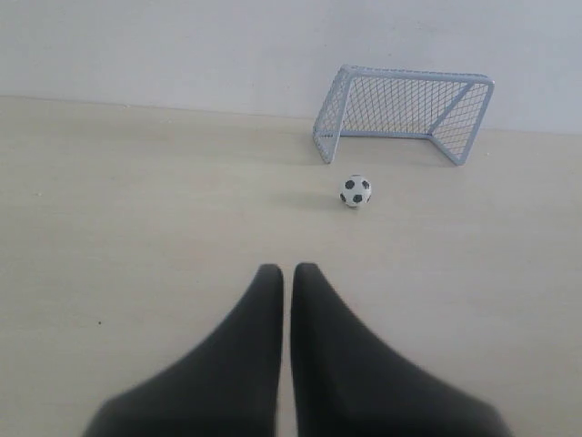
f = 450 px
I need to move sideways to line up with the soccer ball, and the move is seven centimetres right.
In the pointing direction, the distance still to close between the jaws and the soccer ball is thirty-seven centimetres.
